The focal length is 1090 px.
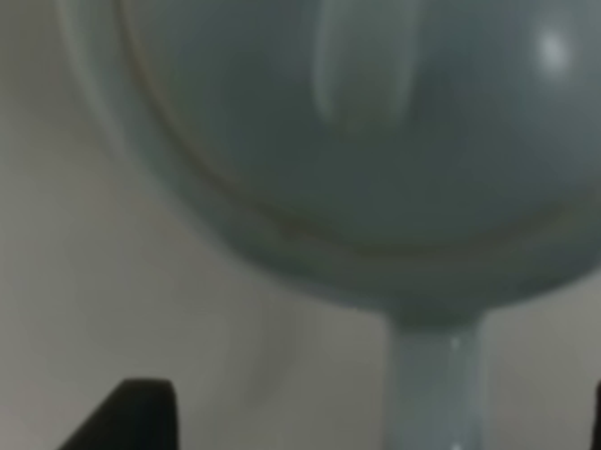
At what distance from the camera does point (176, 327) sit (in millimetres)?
184

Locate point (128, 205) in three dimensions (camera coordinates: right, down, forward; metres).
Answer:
(-0.028, -0.003, 0.178)

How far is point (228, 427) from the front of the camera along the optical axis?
0.19 metres

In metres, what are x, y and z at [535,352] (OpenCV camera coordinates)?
(0.037, 0.020, 0.174)

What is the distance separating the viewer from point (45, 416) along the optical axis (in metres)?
0.20

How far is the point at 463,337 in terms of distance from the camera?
0.569 ft

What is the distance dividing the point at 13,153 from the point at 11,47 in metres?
0.02

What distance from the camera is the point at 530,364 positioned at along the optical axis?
0.17 m

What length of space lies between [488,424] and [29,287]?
0.08m

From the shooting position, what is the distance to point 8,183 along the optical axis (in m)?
0.18

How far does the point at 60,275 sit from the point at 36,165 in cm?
1.9

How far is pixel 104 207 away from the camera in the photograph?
0.587ft

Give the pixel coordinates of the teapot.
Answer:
(426,22)

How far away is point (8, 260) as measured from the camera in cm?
18.6
